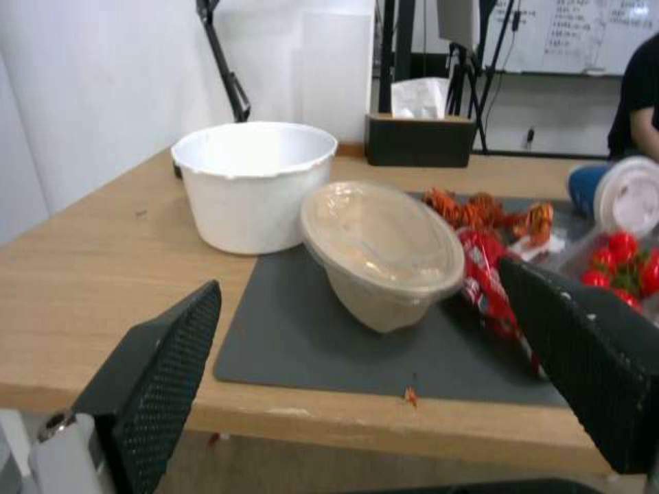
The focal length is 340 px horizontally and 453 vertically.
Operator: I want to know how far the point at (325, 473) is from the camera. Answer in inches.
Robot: The point at (325, 473) sits 41.9 inches from the camera.
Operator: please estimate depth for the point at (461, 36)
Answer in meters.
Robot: The point at (461, 36) sits 1.303 meters from the camera.
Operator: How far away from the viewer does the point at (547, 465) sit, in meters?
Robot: In camera coordinates, the point at (547, 465) has a depth of 0.245 meters.
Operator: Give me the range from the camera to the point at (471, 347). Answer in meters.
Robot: In camera coordinates, the point at (471, 347) has a depth of 0.313 meters.
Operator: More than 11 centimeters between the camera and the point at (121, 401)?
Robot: no
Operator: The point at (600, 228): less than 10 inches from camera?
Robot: no
